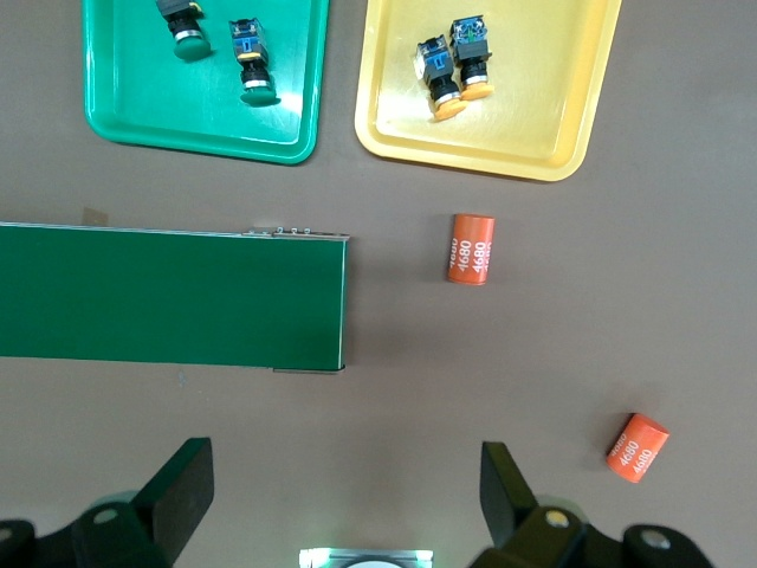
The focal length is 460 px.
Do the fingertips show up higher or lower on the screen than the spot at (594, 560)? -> higher
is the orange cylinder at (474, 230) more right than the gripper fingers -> yes
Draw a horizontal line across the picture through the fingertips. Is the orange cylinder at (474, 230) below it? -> no
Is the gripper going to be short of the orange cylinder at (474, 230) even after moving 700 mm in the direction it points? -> no
